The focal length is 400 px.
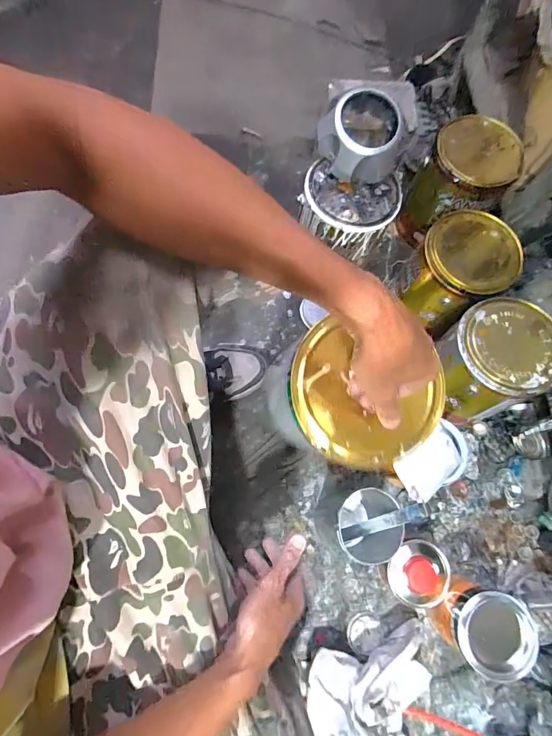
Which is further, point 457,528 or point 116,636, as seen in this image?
point 457,528

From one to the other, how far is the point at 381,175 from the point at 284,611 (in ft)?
2.099

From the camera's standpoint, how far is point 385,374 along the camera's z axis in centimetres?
30.7

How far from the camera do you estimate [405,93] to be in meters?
0.721

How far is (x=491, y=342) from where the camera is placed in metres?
0.602

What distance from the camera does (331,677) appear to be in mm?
591

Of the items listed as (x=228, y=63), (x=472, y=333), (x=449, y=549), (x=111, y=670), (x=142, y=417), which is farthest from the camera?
(x=228, y=63)

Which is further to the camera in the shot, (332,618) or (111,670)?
(332,618)

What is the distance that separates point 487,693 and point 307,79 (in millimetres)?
1538

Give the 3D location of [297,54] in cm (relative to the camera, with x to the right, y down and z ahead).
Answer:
(6.4, -91.4, 116.0)

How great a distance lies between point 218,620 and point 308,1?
1.420m

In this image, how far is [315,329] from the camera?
0.395 meters

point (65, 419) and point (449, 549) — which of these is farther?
point (449, 549)

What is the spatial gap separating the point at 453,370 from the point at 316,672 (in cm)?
52.0

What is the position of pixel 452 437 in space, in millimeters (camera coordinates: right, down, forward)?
(281, 110, 631)

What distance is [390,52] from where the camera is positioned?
3.592 feet

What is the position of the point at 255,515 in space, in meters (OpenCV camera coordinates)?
(-0.035, 0.258, 0.693)

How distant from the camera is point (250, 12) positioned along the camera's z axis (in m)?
1.113

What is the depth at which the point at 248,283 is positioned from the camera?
1.337 ft

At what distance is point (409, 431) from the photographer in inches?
15.75

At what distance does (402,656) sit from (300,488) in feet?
0.952

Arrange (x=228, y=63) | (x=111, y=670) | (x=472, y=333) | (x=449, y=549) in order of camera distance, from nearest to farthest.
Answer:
1. (x=111, y=670)
2. (x=472, y=333)
3. (x=449, y=549)
4. (x=228, y=63)

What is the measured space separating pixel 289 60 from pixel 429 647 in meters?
1.486
